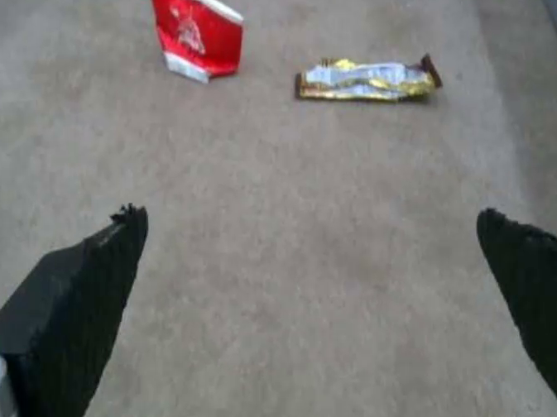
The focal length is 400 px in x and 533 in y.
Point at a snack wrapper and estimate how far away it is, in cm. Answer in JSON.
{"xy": [366, 79], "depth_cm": 57.3}
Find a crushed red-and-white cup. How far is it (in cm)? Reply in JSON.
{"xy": [195, 29], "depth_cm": 56.5}
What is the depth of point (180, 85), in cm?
57.9
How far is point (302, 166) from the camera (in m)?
0.48
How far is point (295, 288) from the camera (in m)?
0.38
